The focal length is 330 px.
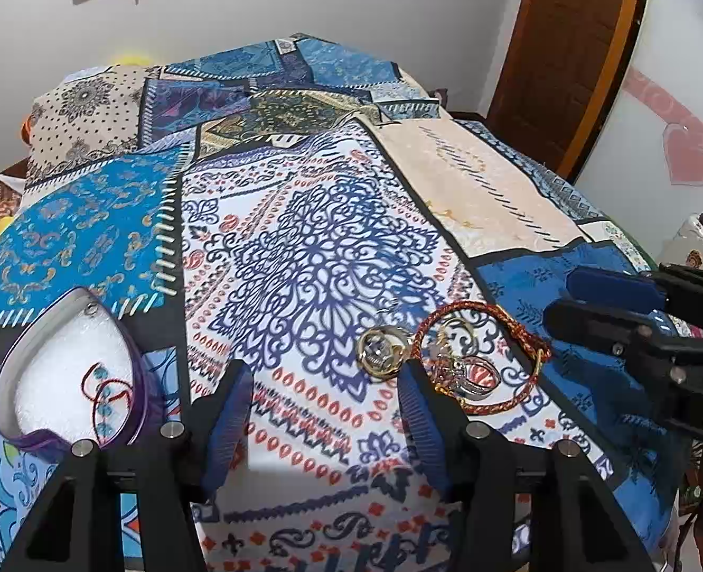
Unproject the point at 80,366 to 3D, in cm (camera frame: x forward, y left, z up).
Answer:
(12.0, 13.9, -4.2)

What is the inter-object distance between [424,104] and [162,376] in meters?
0.571

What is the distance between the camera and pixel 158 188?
0.763 ft

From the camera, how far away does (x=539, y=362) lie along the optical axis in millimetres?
130

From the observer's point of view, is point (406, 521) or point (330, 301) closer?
point (406, 521)

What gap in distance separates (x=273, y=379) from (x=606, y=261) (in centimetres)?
26.2

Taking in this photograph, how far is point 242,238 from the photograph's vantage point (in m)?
0.208

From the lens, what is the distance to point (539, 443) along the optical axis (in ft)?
0.321

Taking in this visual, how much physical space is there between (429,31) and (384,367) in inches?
74.49

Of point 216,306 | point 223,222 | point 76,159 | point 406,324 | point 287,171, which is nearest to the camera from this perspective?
point 406,324

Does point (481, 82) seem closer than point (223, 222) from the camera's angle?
No

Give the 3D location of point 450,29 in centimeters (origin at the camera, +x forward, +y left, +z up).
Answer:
(134.6, -59.1, 143.7)

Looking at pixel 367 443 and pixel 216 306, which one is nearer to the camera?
pixel 367 443

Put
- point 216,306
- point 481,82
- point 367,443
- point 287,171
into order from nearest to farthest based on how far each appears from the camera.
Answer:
1. point 367,443
2. point 216,306
3. point 287,171
4. point 481,82

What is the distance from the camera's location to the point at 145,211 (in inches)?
8.20

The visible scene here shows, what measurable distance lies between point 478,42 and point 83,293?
2.220 meters

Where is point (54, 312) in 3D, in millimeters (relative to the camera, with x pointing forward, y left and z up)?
(126, 168, -15)

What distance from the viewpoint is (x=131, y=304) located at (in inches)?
6.71

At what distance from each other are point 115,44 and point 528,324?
1.503 m

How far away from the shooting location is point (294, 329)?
0.432ft

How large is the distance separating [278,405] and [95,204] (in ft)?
0.823

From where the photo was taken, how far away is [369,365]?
129 millimetres

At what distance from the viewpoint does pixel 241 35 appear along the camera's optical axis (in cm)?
100.4
